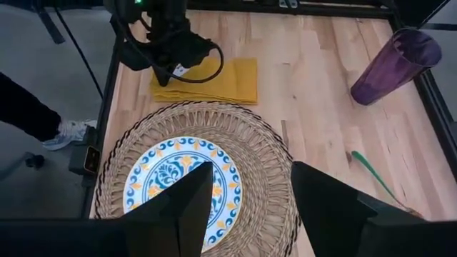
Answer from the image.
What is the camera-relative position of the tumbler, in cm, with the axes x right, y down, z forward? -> (29.9, -10.9, 44.7)
